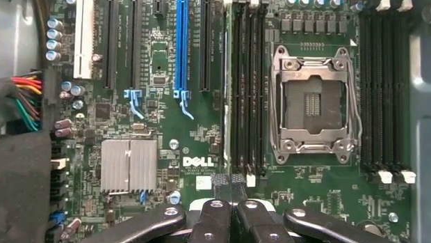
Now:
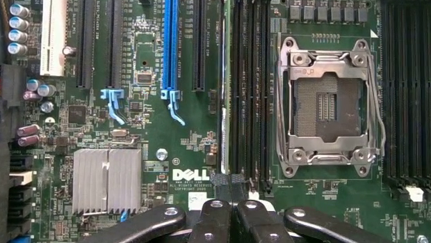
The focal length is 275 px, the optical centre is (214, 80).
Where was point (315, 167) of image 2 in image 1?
[302, 155]
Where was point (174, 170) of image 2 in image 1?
[184, 158]
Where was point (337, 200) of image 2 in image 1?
[321, 183]
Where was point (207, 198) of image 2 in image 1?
[212, 181]
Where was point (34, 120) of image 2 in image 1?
[67, 115]
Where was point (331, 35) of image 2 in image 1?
[316, 44]
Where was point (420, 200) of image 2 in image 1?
[390, 182]
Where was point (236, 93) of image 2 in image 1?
[236, 93]
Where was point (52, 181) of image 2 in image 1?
[82, 166]
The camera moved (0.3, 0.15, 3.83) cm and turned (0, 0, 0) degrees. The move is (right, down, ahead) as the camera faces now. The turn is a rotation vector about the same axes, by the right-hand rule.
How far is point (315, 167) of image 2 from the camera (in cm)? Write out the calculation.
Match in image 1: (302, 155)
Lens distortion: small
Without the rotation = (302, 155) rotated by (0, 0, 0) degrees = (302, 155)
Disparity in x = 302 − 315 = -13 px
Pixels from centre = 302 − 214 = 88 px
Depth = (focal length × move right − pixels from centre × move ahead) / disparity = (275 × 0.3 − 88 × 3.83) / (-13) = (82.5 − 337.04) / (-13) = -254.54 / (-13) = 19.6 cm
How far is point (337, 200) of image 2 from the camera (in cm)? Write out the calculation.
Match in image 1: (321, 183)
Lens distortion: small
Without the rotation = (321, 183) rotated by (0, 0, 0) degrees = (321, 183)
Disparity in y = 183 − 200 = -17 px
Pixels from centre = 183 − 80 = 103 px
Depth = (focal length × move down − pixels from centre × move ahead) / disparity = (275 × 0.15 − 103 × 3.83) / (-17) = (41.25 − 394.49) / (-17) = -353.24 / (-17) = 20.8 cm
